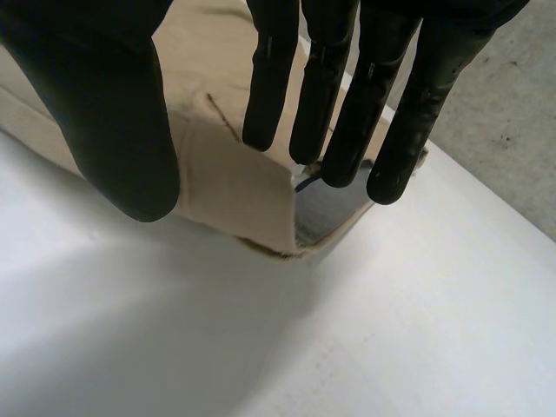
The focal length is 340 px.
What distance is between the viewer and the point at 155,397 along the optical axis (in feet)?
0.397

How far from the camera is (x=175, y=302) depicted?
0.150 metres

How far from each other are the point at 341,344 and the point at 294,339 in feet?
0.090

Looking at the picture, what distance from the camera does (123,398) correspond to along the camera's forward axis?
11.8cm

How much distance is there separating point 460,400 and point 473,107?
53.9 cm

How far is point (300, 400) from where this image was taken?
14.2 cm

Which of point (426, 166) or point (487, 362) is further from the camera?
point (426, 166)

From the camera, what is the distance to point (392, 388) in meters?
0.168

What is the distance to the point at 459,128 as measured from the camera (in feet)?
1.969

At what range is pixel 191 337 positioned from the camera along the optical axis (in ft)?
0.468

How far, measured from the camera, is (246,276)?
176mm

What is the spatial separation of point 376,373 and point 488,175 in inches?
21.28

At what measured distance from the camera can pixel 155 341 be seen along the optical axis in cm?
13.5

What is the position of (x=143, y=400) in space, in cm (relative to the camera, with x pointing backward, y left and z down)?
(-11.9, 4.6, 6.9)

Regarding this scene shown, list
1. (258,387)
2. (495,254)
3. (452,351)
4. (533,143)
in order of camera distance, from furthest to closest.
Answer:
(533,143) → (495,254) → (452,351) → (258,387)

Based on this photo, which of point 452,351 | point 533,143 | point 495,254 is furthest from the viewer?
point 533,143

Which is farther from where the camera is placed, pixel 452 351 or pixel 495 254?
pixel 495 254

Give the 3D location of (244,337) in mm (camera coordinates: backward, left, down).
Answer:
(-152, 14, 59)

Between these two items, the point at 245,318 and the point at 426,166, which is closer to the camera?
the point at 245,318

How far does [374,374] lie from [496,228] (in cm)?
35.5

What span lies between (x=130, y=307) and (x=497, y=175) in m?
0.626

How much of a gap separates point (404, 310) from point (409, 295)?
1.7 cm

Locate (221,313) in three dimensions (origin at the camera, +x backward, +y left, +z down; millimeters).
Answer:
(-156, 24, 49)
